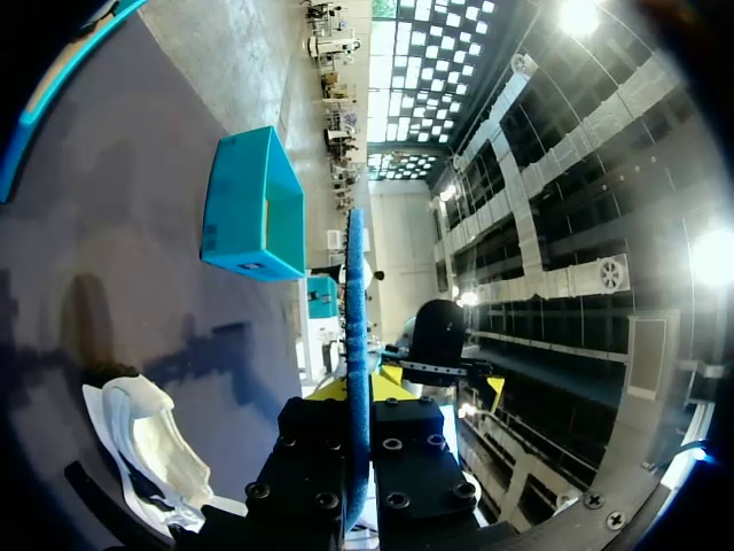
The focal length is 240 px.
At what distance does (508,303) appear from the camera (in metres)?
5.39

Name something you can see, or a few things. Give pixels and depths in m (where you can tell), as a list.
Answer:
- shoe (150, 441)
- insole (358, 346): 0.082 m

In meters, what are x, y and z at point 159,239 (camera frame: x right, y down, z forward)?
(-0.318, -0.065, 0.273)

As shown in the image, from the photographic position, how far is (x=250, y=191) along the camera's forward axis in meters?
0.41

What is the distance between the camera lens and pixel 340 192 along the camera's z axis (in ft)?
27.11

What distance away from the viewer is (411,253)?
8.35 meters

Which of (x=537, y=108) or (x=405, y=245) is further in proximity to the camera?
(x=405, y=245)

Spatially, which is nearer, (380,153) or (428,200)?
(380,153)

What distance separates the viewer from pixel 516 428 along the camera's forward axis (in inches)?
169.91

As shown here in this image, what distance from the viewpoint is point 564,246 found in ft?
12.29

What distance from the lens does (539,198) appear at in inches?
170.38

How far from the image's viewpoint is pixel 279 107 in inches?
117.16

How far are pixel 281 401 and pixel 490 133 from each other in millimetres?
7756

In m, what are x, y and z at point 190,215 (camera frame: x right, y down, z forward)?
(-0.324, -0.123, 0.356)

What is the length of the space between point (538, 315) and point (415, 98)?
23.967 feet

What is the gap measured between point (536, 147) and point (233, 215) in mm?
6373

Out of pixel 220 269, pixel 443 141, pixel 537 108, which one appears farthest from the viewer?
pixel 443 141

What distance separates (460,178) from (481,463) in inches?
369.15
